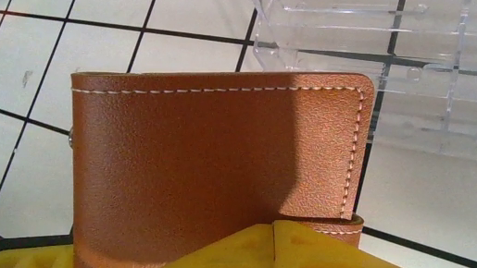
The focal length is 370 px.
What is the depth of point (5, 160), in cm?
32.8
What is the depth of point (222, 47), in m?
0.27
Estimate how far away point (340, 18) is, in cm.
24.0
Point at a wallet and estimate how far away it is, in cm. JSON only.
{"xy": [188, 160], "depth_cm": 8.5}
